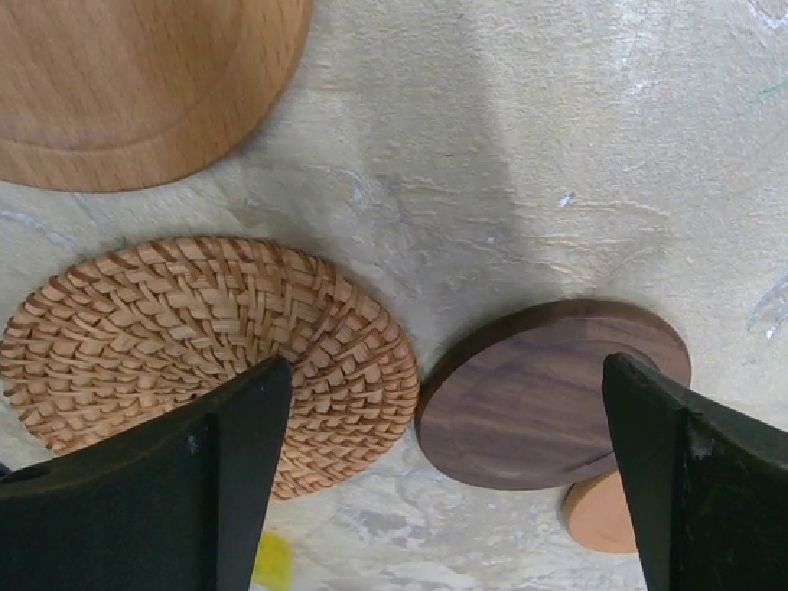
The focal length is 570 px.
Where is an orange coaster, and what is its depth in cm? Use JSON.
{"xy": [605, 516], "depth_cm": 23.8}
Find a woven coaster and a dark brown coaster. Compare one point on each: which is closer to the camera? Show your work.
Woven coaster: pixel (198, 340), depth ≈ 14.2 cm
Dark brown coaster: pixel (544, 405), depth ≈ 17.9 cm
Comparison: 14.2 < 17.9
Closer: woven coaster
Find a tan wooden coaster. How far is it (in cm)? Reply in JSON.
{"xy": [140, 65], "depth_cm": 9.7}
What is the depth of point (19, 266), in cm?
12.6
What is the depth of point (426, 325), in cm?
15.7
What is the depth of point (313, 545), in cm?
22.9
